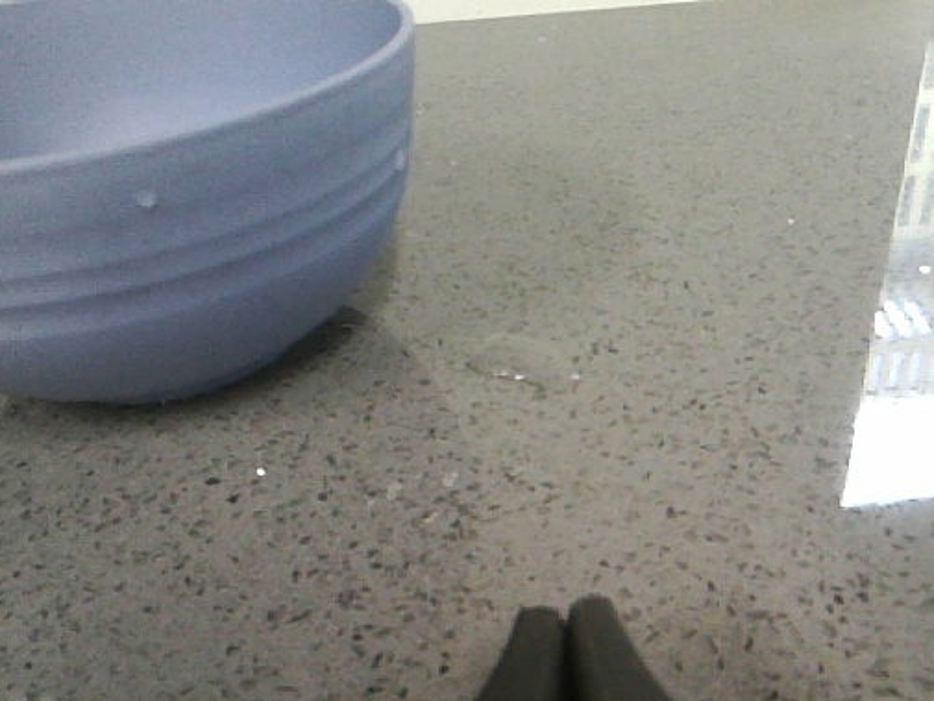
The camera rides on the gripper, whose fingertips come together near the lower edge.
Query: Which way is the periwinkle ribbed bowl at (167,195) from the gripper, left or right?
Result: left
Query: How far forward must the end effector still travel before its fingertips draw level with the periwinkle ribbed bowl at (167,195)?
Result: around 67 mm
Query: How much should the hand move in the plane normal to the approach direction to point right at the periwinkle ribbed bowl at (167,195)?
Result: 71 mm to the left, then 52 mm up
